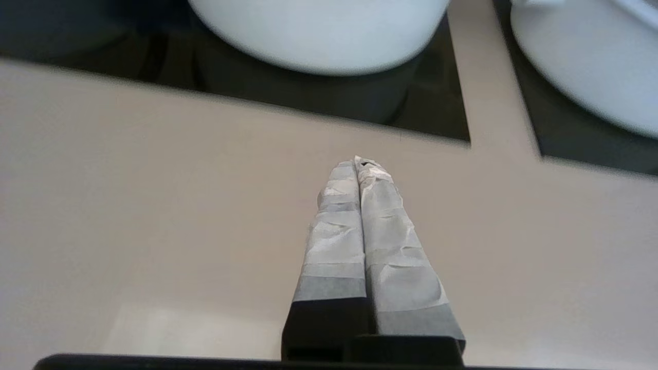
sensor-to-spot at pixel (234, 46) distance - 34.6 cm
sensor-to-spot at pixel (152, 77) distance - 31.0 cm
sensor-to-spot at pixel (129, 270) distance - 22.7 cm
